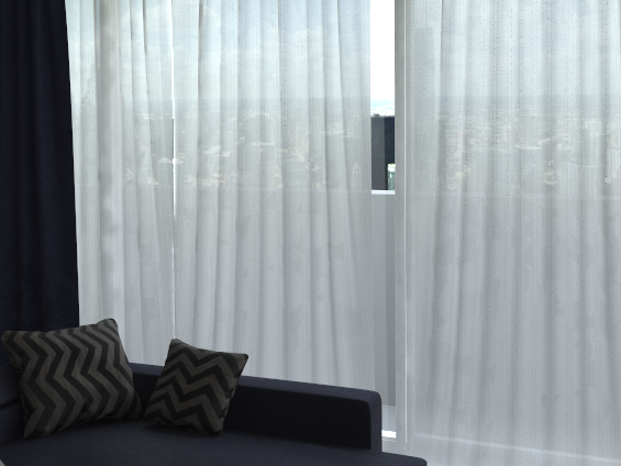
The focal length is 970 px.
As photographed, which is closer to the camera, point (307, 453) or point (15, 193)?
point (307, 453)

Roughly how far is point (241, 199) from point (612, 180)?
1799 millimetres

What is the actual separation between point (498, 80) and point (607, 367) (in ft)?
4.42

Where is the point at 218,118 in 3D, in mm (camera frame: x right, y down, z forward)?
(-488, -607, 5089)

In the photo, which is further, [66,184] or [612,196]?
[66,184]

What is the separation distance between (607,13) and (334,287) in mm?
1797

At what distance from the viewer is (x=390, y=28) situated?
15.7 ft

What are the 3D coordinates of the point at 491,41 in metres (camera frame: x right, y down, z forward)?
(0.82, -0.87, 4.42)

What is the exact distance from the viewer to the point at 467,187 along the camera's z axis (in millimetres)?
4559

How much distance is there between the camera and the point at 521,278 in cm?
452

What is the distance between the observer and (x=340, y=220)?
4.88 metres

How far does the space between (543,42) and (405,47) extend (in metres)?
0.69

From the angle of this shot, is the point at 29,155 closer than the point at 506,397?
No

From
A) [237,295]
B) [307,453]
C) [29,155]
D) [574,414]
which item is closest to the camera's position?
[307,453]

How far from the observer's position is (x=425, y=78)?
4.58 metres

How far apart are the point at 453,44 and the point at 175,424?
2.13m

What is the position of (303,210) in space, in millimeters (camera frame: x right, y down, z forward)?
(-35, -116, 4968)

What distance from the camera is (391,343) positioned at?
195 inches

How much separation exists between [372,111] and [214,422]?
170 centimetres

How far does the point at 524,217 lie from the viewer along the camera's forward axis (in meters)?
4.49

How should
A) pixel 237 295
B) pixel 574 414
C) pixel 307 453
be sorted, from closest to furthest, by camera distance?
pixel 307 453 < pixel 574 414 < pixel 237 295

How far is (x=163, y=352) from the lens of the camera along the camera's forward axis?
17.5 feet

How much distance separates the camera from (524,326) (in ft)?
14.9
